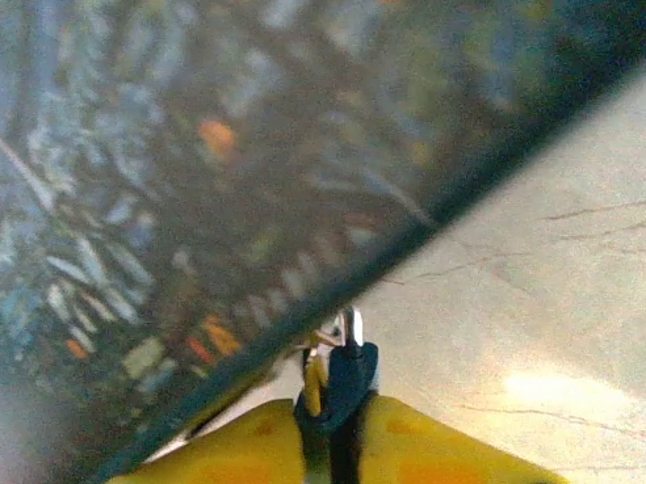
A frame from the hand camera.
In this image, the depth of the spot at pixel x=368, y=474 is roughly 0.070 m.
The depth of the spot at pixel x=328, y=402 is 0.092 m.
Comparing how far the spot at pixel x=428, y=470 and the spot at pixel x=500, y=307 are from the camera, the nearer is the spot at pixel x=428, y=470.
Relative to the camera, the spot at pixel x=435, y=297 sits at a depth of 0.116 m.
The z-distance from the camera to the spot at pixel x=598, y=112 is 0.087 m.
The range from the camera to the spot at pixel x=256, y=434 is 0.078 m.
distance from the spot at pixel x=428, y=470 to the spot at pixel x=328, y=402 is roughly 0.026 m
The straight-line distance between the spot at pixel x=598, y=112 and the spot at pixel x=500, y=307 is 0.042 m.
